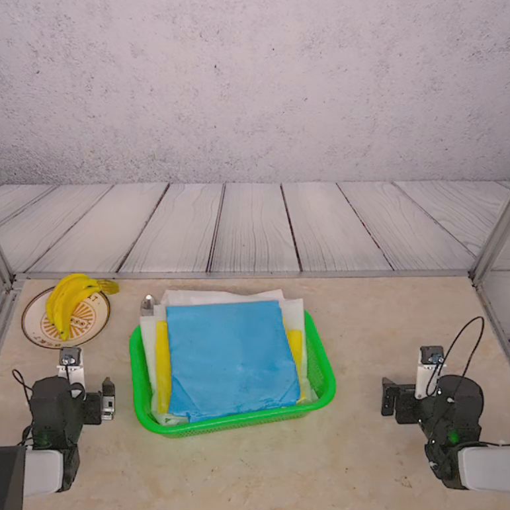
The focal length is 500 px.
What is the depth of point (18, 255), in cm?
123.1
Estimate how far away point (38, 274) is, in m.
1.275
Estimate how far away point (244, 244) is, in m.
1.200
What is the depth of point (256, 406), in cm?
89.0
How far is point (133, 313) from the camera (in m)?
1.160
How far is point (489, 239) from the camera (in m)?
1.179
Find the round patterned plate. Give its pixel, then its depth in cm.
(90, 318), 114.6 cm
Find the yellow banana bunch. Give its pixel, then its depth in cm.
(69, 290), 112.4 cm
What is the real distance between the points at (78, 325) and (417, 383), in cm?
72.2
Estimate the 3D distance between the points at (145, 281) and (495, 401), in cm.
81.8
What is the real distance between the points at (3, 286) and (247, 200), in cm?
65.6
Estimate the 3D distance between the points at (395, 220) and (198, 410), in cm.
65.5
